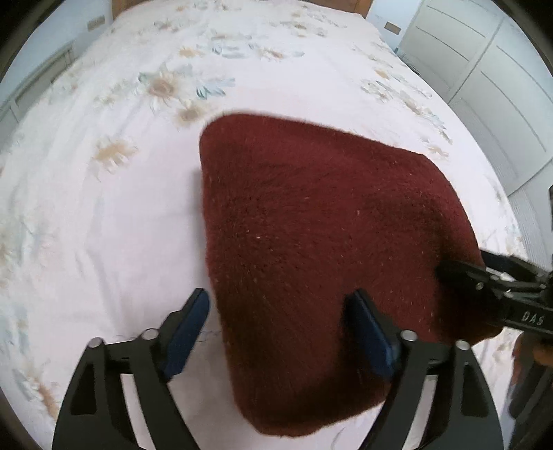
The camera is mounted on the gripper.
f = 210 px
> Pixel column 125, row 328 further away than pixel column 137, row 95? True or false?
false
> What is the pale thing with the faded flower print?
A floral cloth, like a bed sheet
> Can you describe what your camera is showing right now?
I'm looking down at a dark red piece of fabric, bunched or folded, lying on a white cloth with a faded floral print. Black gripper fingers with ridged, bumpy edges reach in from the bottom and the right. Wooden flooring and some pale surfaces show around the edges of the view.
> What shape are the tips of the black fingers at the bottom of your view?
They are blunt and rounded, with a row of small bumps along one edge.
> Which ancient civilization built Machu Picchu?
The Inca
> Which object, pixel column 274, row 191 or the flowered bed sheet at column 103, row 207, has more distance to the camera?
the flowered bed sheet at column 103, row 207
